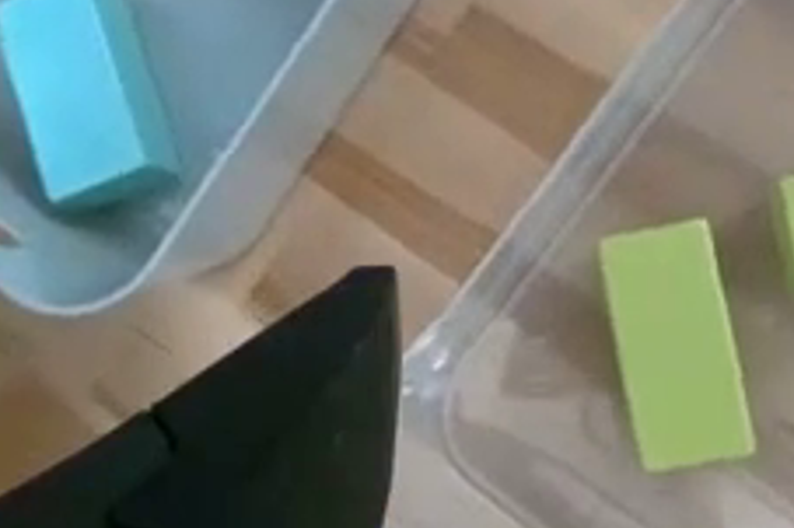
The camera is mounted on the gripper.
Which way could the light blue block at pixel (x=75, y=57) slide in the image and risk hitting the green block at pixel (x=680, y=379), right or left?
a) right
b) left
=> a
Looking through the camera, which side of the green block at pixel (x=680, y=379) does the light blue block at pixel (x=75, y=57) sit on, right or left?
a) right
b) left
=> b
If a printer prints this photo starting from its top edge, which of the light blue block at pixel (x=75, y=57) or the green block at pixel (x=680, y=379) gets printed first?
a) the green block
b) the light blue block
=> b
